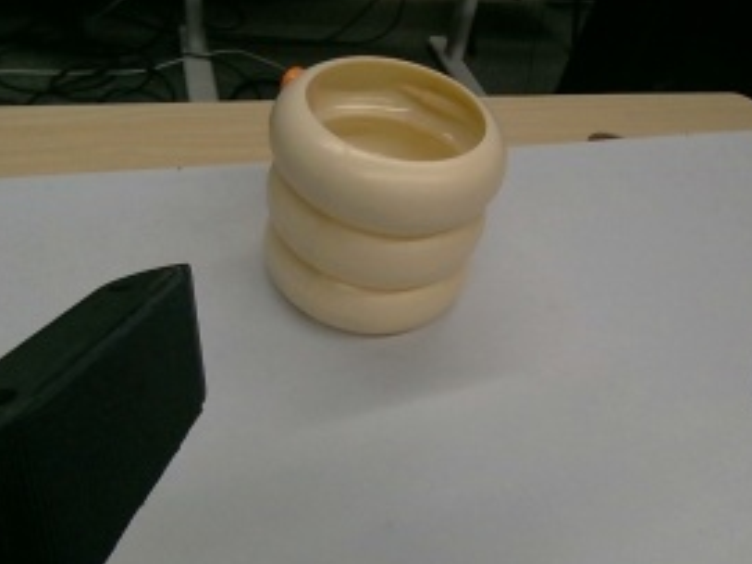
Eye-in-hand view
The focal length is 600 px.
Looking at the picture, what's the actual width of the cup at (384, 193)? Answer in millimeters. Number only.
96
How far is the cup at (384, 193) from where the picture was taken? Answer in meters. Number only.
0.230
